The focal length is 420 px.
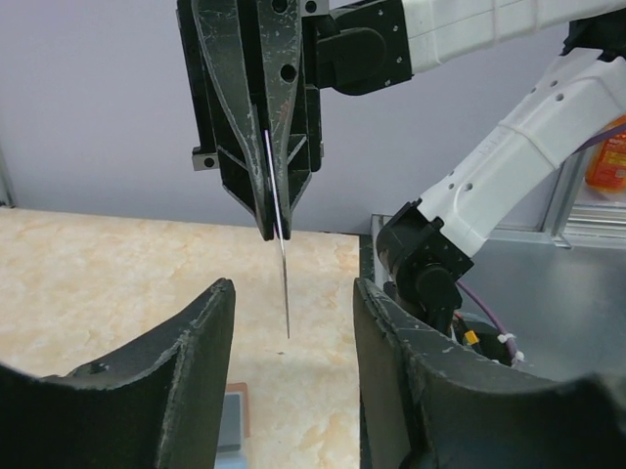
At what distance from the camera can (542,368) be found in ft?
1.48

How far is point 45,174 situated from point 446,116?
73.5 centimetres

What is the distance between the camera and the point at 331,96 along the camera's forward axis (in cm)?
67.3

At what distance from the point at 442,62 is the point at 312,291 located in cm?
33.3

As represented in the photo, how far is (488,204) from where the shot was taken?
39.0 centimetres

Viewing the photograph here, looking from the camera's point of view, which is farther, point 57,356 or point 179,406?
point 57,356

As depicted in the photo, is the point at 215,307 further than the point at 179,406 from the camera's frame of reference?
Yes

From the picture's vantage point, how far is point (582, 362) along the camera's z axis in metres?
0.47

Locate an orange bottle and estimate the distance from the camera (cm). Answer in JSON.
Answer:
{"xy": [619, 156], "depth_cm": 85.4}

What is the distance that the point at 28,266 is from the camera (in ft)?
1.91

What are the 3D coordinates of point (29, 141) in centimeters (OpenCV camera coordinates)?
(-52.5, -17.3, 75.1)

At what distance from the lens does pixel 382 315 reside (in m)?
0.11

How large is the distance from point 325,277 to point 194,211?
32.9cm

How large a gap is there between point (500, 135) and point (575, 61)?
0.08m

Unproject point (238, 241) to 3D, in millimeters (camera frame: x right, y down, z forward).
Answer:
(-120, 12, 668)

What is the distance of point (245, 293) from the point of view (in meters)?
0.55

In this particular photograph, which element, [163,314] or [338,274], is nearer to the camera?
[163,314]

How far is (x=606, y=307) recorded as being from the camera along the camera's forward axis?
55.0 centimetres
